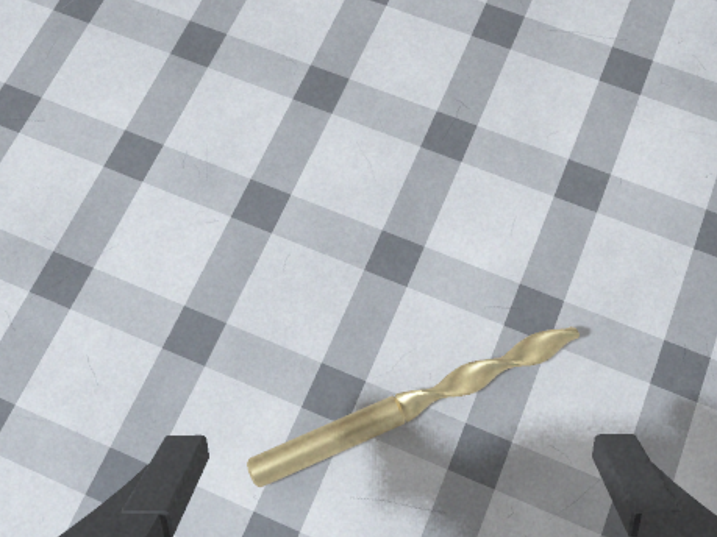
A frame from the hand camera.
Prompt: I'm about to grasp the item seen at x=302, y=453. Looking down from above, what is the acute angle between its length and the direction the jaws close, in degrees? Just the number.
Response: 24

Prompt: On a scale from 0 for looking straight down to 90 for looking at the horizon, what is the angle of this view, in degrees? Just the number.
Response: 20

